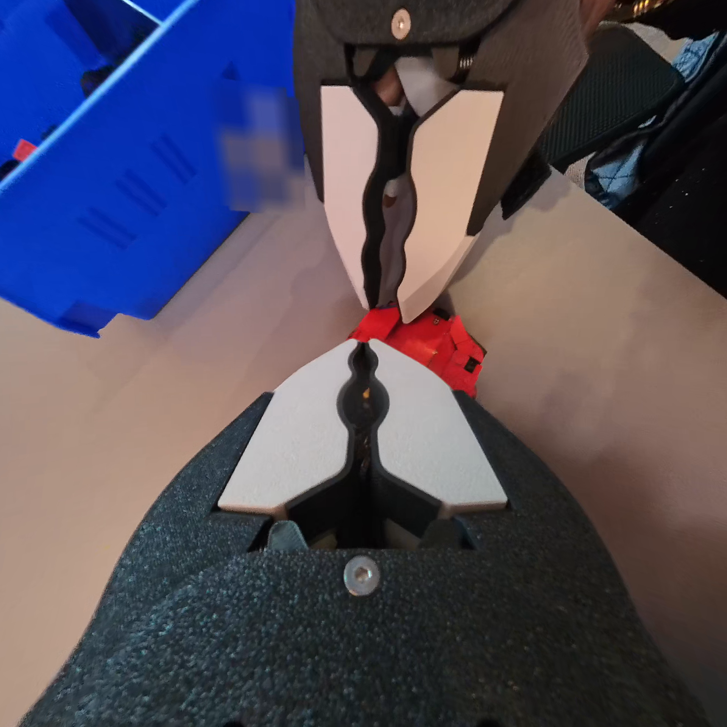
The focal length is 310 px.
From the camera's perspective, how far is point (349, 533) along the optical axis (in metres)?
0.165

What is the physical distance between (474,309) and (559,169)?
159 millimetres

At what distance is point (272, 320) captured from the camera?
198mm

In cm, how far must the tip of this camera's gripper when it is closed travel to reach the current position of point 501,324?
8.9

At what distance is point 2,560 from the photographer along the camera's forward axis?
0.613ft

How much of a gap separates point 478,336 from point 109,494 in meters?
0.243

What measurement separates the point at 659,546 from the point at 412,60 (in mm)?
237

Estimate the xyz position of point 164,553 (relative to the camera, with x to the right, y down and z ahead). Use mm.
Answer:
(-37, 35, 57)

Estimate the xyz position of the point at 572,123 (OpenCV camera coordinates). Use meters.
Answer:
(0.163, -0.187, 0.237)

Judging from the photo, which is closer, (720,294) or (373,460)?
(373,460)

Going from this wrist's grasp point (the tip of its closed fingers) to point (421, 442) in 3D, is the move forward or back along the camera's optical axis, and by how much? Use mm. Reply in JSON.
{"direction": "back", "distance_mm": 66}

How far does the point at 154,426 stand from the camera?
0.193 metres

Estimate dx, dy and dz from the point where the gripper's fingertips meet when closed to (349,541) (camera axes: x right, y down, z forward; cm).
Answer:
(-0.7, 10.4, 2.0)

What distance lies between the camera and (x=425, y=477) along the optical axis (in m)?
0.070

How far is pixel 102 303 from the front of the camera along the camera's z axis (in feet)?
0.557

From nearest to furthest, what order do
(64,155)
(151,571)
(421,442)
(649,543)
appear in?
(151,571), (421,442), (64,155), (649,543)

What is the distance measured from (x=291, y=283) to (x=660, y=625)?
26.1 cm

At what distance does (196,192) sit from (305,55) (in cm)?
9.5

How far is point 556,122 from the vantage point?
0.781 ft

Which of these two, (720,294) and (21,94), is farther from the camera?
(21,94)

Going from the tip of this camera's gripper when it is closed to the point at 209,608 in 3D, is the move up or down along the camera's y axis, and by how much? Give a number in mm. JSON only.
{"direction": "down", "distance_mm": 46}

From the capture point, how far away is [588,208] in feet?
0.610

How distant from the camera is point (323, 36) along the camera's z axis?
0.345ft

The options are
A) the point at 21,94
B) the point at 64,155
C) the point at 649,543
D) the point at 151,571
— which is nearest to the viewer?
the point at 151,571

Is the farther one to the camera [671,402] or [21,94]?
[21,94]

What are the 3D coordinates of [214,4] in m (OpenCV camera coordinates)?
(-0.059, -0.143, 0.122)

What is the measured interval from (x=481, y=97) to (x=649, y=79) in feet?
0.937
